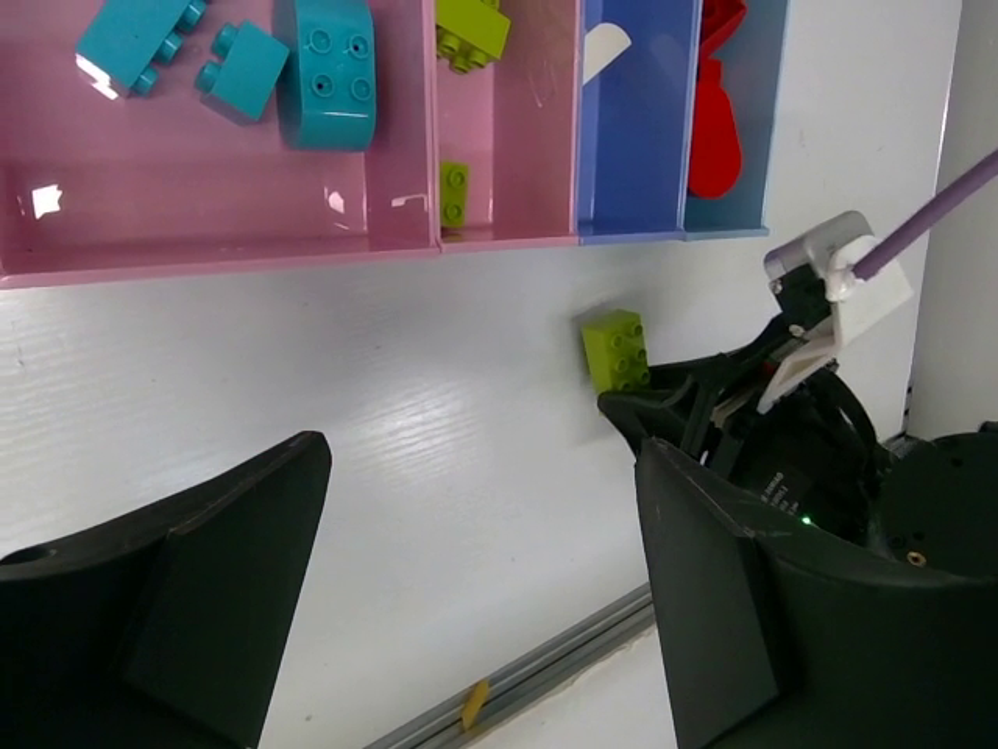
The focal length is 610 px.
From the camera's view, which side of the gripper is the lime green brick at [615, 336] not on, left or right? left
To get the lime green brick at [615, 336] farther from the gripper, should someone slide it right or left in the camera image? right
